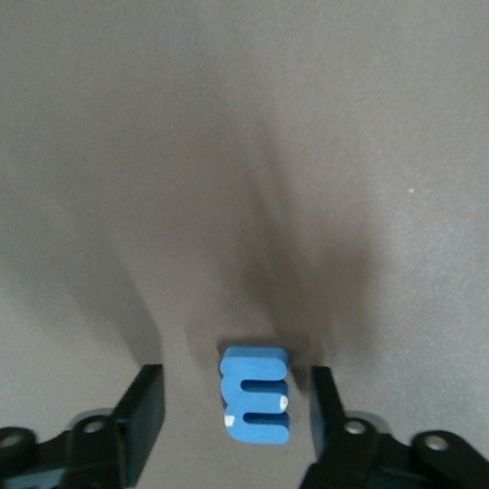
Before I do anything, I need to know how wide the blue letter is. (in inches) Answer in JSON. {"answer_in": 0.9}
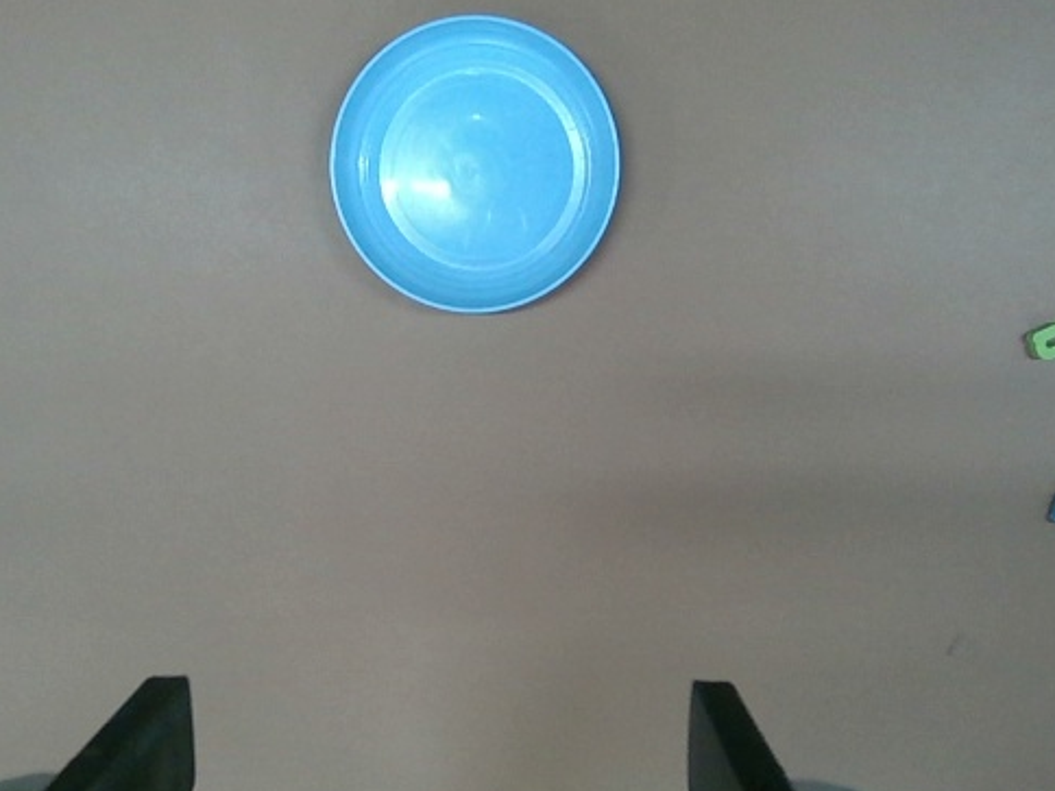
Before I do anything, I need to know how wide the blue plate is. (in inches) Answer in JSON. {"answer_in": 8.0}
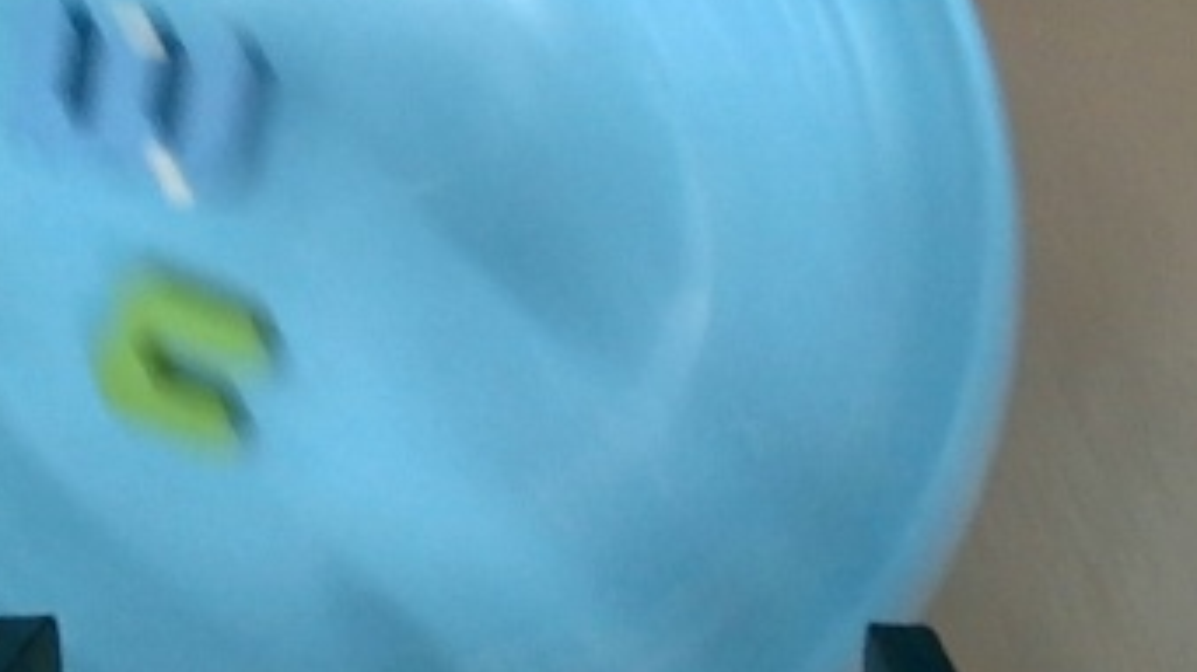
Before I do anything, I need to know how wide the yellow-green letter at 134,362 is. (in inches) Answer in JSON. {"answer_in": 0.9}
